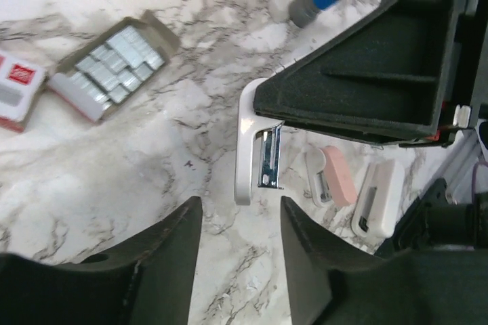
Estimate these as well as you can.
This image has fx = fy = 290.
if the hand moves 9.3 cm straight ahead, does it still fall short of the box near (x=3, y=78)
(yes/no)
no
Does reaching the box near (x=3, y=78) mean moving the hand left or right?
left
